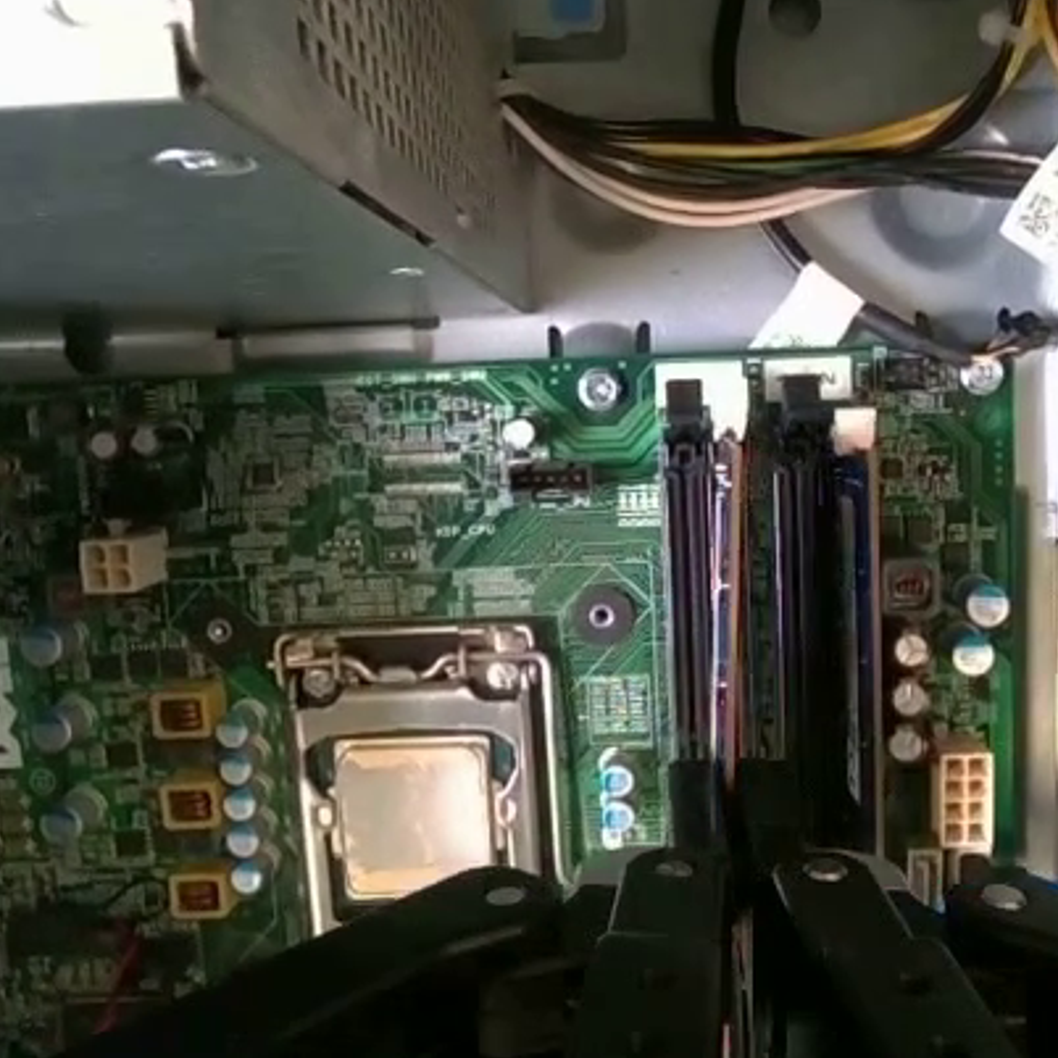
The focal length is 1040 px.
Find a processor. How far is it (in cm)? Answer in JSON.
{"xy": [417, 817], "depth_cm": 20.2}
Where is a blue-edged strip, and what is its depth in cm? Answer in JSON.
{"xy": [851, 569], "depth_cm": 18.2}
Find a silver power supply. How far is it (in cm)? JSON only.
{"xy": [203, 138], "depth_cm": 6.2}
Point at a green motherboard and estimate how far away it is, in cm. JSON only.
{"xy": [414, 509], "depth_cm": 19.9}
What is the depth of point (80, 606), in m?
0.202
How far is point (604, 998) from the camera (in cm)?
8.8
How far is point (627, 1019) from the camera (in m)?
0.084
